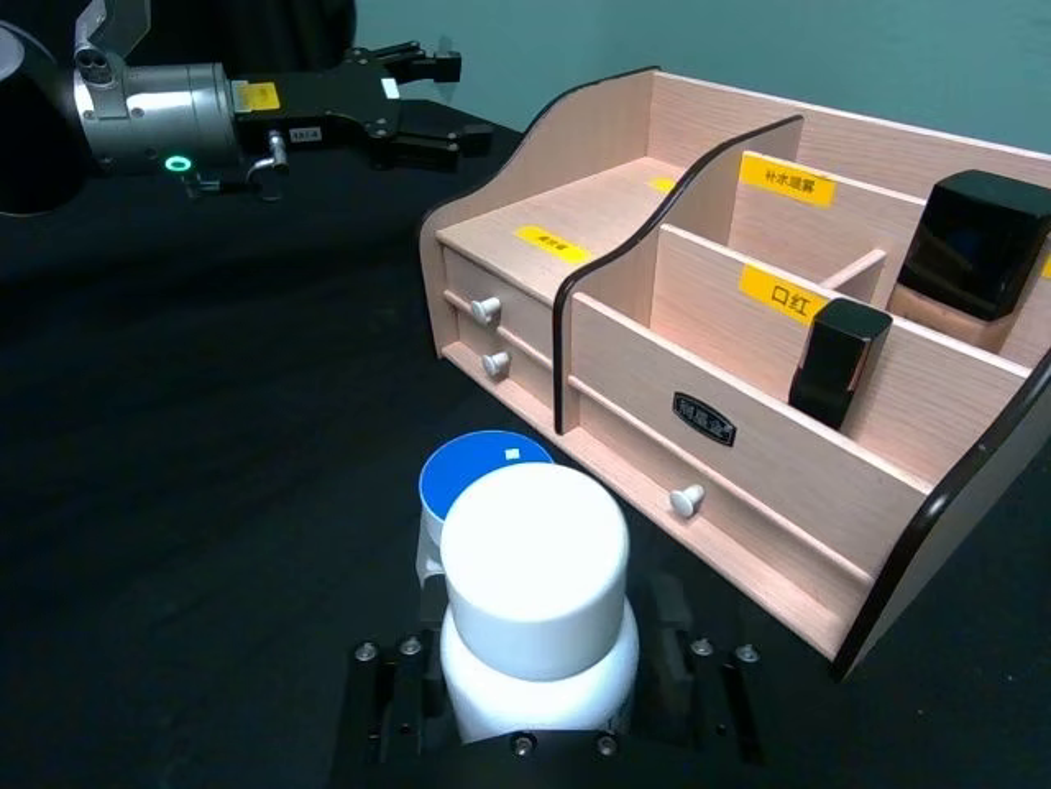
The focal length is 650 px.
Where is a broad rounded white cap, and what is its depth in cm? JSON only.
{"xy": [536, 577], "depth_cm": 11.3}
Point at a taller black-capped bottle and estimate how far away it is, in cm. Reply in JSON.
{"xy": [968, 249], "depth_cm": 22.4}
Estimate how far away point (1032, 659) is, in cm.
24.3
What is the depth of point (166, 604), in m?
0.279
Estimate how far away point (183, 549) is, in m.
0.301
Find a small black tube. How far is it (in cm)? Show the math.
Position in the image: (836, 364)
Edges: (814, 418), (860, 303)
Apparent span = √((860 - 814)² + (418 - 303)²) = 124 px
Real span ≈ 4.2 cm
Distance = focal length × real span / apparent span = 650 × 4.2 / 124 = 22.0 cm
